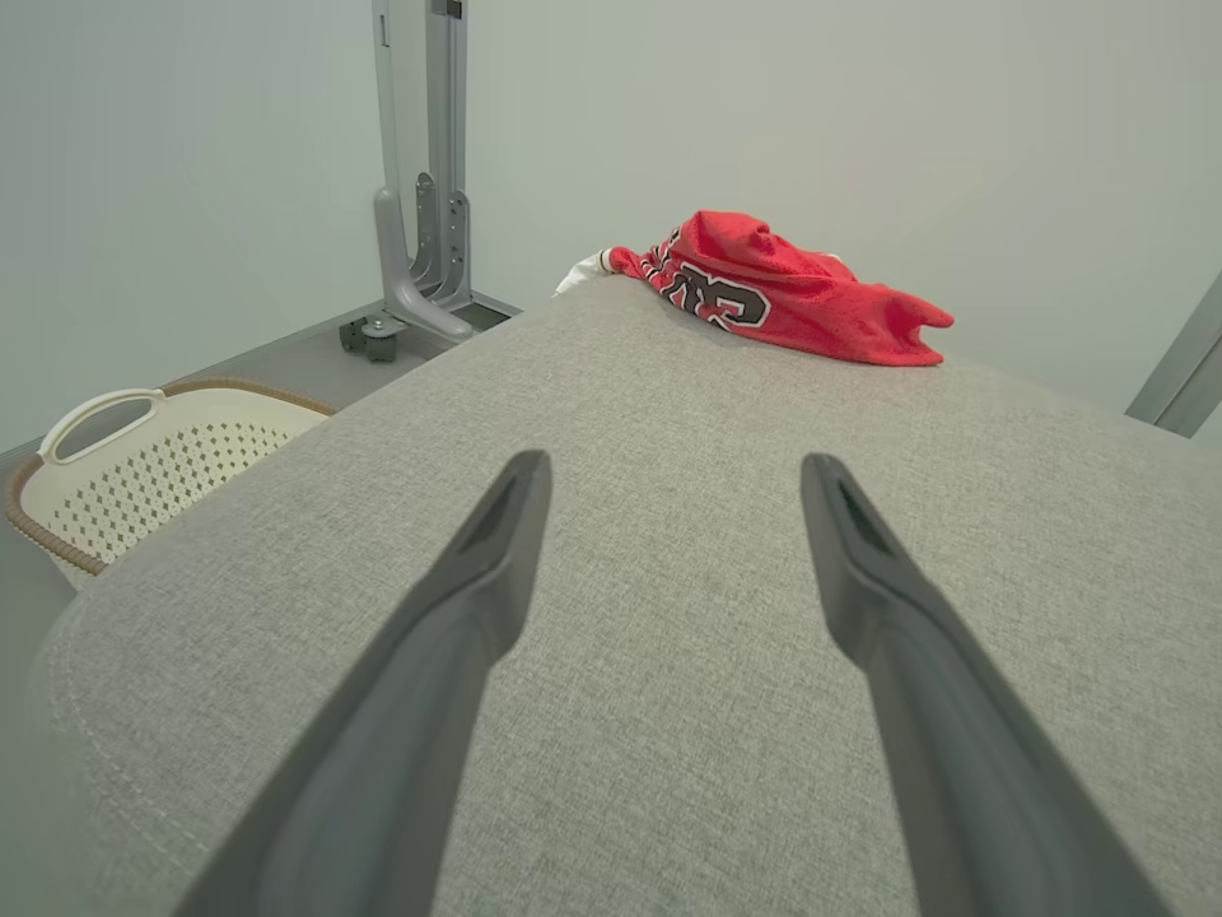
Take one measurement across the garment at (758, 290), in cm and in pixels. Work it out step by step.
Actual size: about 7.4 cm
Endpoints: (747, 338), (772, 231)
Apparent size = sqrt((772 - 747)^2 + (338 - 231)^2) = 110 px
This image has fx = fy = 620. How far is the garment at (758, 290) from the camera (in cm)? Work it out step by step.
Depth = focal length * actual size / apparent size = 620 * 7.4 / 110 = 41.7 cm
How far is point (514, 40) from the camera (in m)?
0.816
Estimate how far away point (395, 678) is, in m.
0.064
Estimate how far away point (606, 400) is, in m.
0.336
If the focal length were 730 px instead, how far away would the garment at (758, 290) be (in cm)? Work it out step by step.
Depth = focal length * actual size / apparent size = 730 * 7.4 / 110 = 49.1 cm
